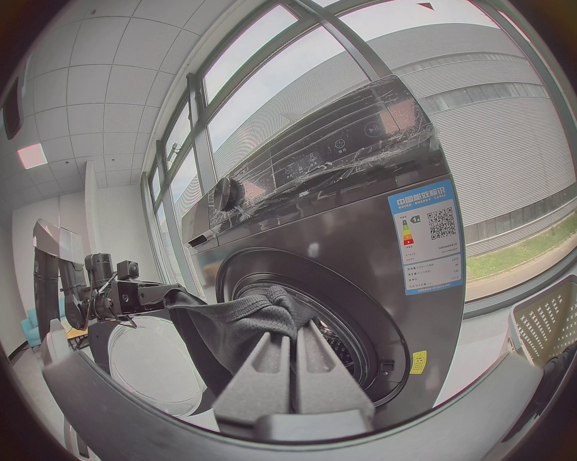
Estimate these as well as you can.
The point at (175, 195): less than 48 inches from camera? (Y/N)
N
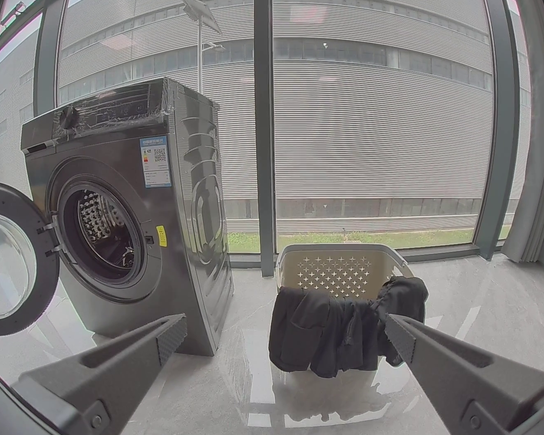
The basket located at (341, 272): less than 10 inches from camera? (Y/N)
N
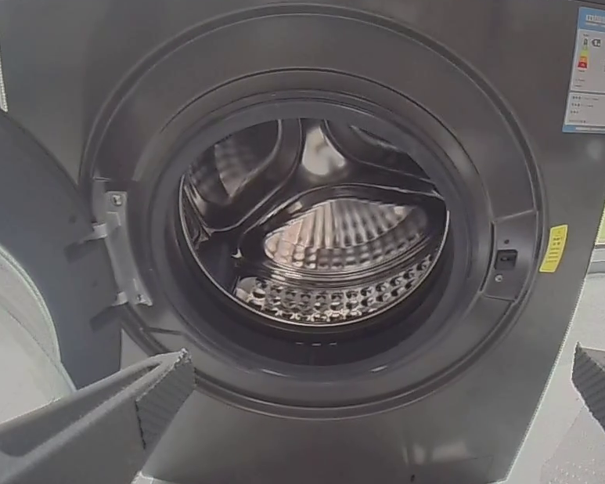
The point at (400, 359): less than 10 inches from camera? (Y/N)
N
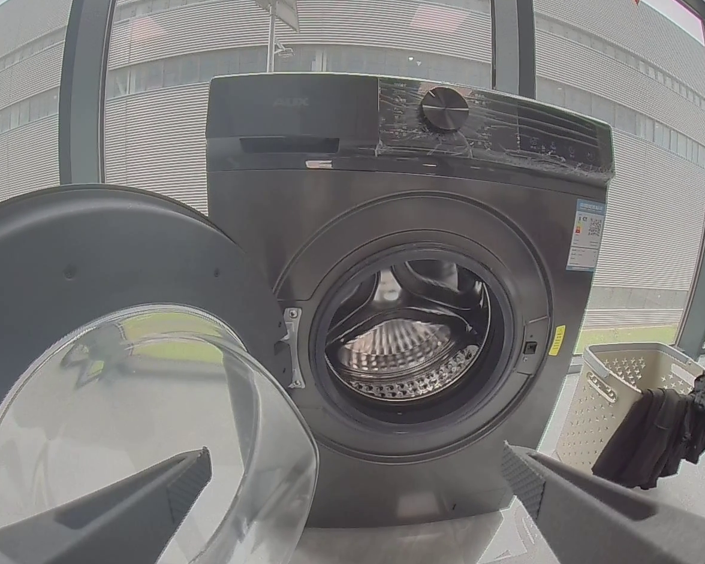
The machine located at (410, 290): less than 60 inches from camera? (Y/N)
Y
